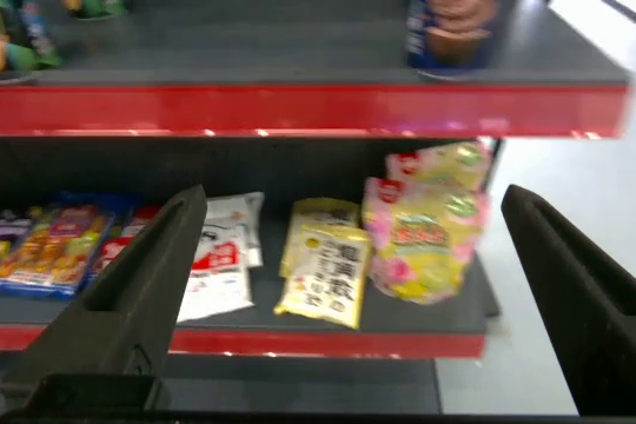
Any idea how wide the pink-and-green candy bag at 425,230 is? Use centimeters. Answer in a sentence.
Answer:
I'd say 15 centimetres.
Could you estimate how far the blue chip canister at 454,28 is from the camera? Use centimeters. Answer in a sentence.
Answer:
I'd estimate 28 centimetres.
